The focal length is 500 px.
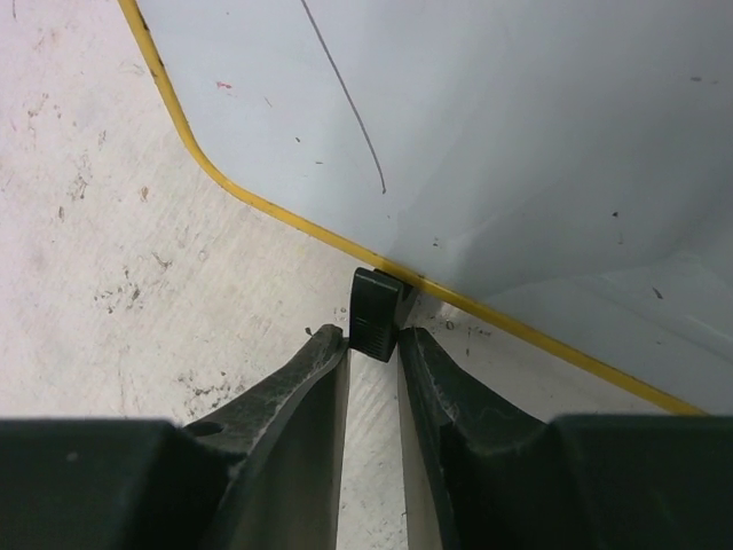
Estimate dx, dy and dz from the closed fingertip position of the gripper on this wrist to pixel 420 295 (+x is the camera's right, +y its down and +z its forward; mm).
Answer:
(16, -12, 12)

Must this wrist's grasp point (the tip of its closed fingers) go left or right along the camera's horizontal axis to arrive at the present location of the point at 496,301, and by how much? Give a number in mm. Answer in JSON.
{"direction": "right", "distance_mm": 38}

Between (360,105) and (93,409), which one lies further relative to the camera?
(93,409)

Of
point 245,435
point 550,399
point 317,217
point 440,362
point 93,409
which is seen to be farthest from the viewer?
point 93,409

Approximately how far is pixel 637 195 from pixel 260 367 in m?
0.13

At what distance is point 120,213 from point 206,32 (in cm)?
7.9

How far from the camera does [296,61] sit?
175 mm

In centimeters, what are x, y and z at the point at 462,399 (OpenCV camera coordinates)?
(1.7, 2.2, 8.6)

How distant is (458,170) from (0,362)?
0.725 ft

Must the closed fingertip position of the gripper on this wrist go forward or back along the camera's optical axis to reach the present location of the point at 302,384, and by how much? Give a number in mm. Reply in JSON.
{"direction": "back", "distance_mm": 56}

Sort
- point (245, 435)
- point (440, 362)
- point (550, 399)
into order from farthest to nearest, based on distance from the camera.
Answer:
point (550, 399), point (440, 362), point (245, 435)

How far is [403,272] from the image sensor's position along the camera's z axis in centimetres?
16.3

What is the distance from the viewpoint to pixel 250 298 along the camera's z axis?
0.602 ft

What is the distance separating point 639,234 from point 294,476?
10.9 centimetres

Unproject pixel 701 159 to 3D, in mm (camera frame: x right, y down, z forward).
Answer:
(83, -29, 120)

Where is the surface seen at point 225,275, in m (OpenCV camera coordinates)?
(-0.053, 0.000, 0.187)

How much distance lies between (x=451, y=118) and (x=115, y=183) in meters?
0.14

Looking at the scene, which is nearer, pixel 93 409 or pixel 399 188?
pixel 399 188

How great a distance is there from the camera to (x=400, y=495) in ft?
0.54

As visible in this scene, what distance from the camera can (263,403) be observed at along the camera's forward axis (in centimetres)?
8.4

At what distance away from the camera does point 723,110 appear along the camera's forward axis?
116 mm

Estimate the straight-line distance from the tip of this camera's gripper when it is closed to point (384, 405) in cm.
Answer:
3.0

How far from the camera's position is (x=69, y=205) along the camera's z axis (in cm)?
21.4

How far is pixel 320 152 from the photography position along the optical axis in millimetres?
171

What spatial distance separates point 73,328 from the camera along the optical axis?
0.699 ft

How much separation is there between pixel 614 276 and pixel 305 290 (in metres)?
0.10
